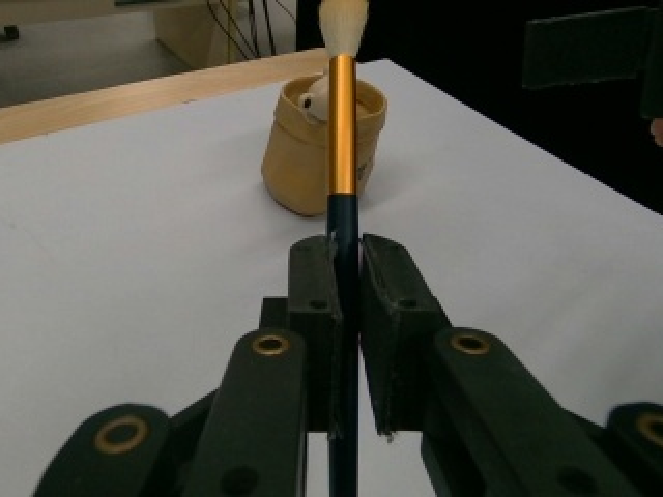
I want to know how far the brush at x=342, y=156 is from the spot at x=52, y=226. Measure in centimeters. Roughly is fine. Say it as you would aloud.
Twenty-seven centimetres.
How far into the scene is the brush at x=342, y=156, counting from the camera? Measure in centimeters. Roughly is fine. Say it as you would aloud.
Nine centimetres.
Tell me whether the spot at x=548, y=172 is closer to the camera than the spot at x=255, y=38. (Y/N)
Y.
